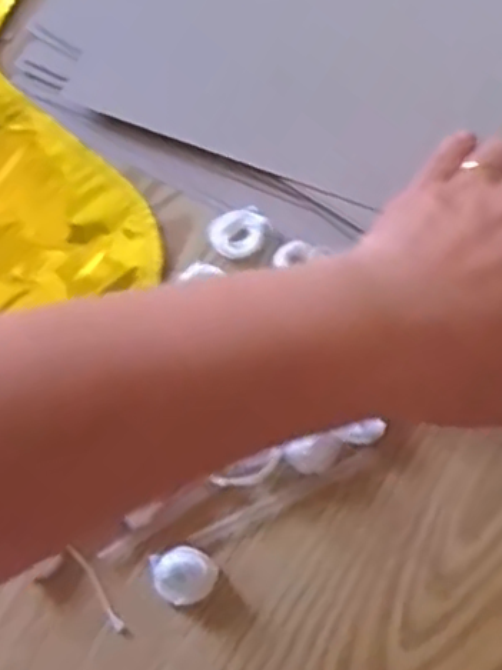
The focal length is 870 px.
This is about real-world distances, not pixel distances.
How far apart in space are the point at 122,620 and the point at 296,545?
0.07 m

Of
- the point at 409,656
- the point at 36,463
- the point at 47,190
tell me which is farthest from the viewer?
the point at 47,190

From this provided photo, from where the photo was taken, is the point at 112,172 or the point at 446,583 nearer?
the point at 446,583

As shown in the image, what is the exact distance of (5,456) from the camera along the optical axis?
8.59 inches

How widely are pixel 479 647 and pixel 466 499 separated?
5.2 cm

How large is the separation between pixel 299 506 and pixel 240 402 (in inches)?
4.29

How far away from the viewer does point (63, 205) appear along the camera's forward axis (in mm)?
383

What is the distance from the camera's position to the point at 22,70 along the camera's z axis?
406 millimetres

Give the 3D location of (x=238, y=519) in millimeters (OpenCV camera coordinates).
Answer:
(-5, 70, 343)

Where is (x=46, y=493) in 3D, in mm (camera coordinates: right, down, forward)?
(-53, 41, 231)

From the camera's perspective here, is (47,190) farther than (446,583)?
Yes

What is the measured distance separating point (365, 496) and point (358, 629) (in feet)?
0.16

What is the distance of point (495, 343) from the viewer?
0.28 metres

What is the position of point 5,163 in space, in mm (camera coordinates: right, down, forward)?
(-111, -78, 387)

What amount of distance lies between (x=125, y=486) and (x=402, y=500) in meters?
0.14

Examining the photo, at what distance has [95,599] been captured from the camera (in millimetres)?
338

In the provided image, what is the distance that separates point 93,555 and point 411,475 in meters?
0.13

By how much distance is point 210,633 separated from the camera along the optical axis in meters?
0.33

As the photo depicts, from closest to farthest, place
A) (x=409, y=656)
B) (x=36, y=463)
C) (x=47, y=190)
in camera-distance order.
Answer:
(x=36, y=463), (x=409, y=656), (x=47, y=190)

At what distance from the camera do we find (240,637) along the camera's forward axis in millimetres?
332

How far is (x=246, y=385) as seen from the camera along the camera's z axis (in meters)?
0.25

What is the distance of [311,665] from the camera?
32.9cm

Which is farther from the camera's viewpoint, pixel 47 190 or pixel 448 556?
pixel 47 190
